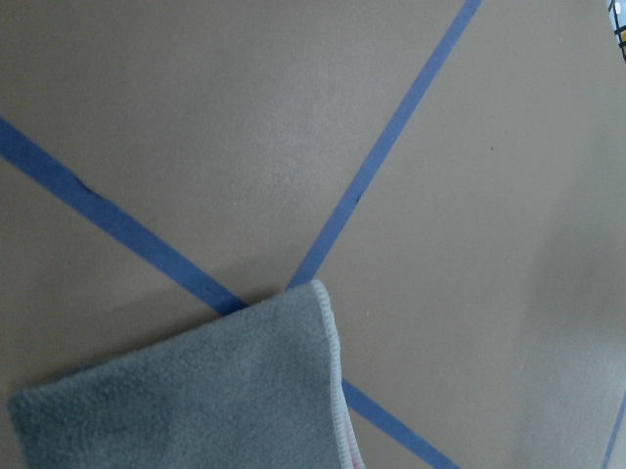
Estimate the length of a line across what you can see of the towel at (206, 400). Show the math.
Actual span ≈ 13.5 cm
Opposite edges: (18, 438), (341, 374)
Span in pixels = √((341 - 18)² + (438 - 374)²) = 329 px
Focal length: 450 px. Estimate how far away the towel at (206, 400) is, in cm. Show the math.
Distance from the camera = focal length × actual span / span in pixels = 450 × 13.5 / 329 = 18.5 cm
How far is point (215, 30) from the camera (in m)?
0.19
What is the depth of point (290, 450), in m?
0.21
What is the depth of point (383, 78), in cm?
24.4
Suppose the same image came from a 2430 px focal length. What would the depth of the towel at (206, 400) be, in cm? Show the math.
Distance from the camera = focal length × actual span / span in pixels = 2430 × 13.5 / 329 = 99.7 cm
